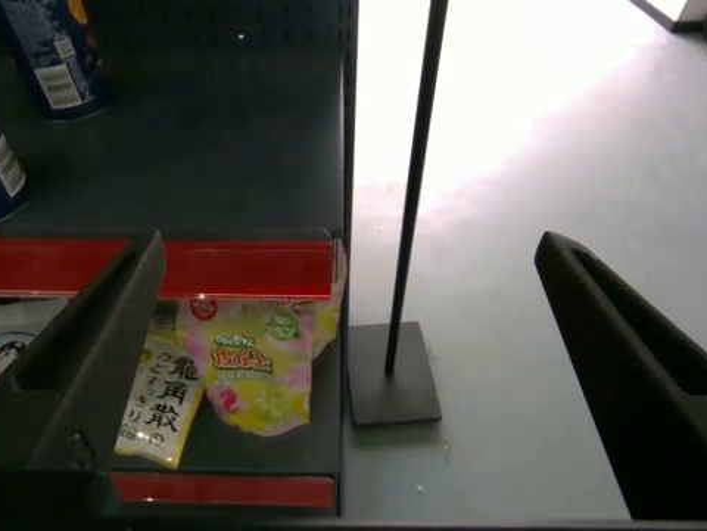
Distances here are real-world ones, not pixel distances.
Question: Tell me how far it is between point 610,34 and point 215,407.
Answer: approx 291.2 cm

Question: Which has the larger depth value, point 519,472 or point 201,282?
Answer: point 519,472

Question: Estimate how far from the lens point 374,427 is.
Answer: Looks like 119.8 cm.

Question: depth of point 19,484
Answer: Estimated at 5.8 cm.

